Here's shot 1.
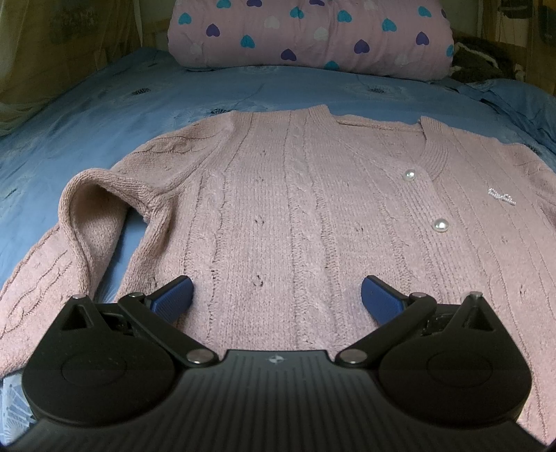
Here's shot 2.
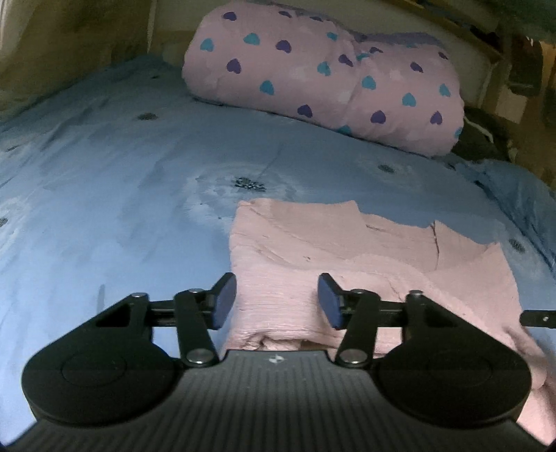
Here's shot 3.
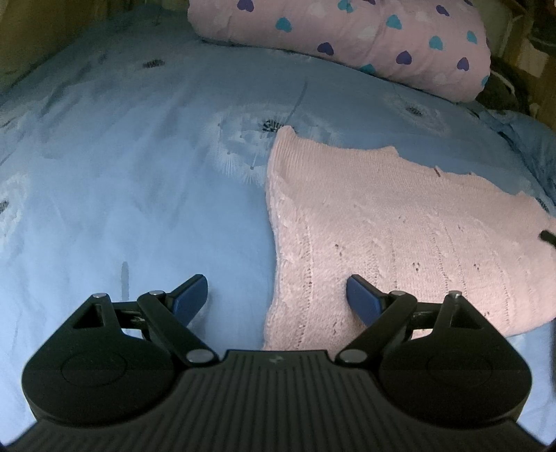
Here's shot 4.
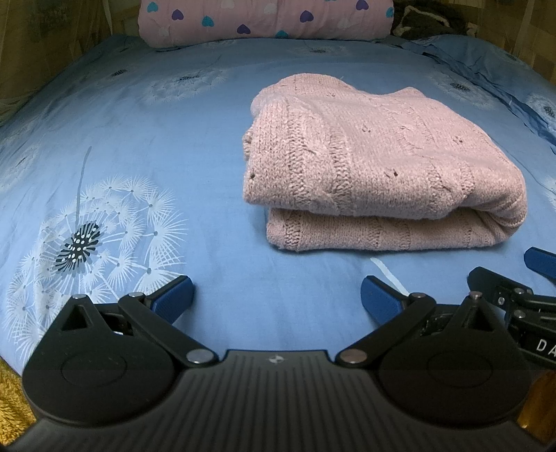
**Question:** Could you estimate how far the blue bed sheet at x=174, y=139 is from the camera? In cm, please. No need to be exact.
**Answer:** About 27cm from the camera.

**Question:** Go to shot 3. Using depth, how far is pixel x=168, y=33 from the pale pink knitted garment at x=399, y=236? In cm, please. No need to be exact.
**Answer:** Somewhere around 94cm.

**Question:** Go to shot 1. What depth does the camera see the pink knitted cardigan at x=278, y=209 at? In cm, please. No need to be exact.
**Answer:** 20cm, roughly.

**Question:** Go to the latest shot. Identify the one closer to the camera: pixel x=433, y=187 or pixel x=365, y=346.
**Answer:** It's pixel x=365, y=346.

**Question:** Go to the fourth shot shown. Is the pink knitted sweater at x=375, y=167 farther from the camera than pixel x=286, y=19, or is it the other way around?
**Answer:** pixel x=286, y=19

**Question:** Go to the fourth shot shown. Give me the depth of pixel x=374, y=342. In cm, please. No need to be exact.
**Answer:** 6cm from the camera.

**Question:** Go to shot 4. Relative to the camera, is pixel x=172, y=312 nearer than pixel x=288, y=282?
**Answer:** Yes

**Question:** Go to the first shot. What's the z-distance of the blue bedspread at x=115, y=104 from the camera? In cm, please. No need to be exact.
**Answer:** Maybe 52cm.

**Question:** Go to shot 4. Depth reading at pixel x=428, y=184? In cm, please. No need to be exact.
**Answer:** Roughly 12cm.

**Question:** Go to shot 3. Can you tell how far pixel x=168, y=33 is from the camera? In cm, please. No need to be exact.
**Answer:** I'd estimate 67cm.

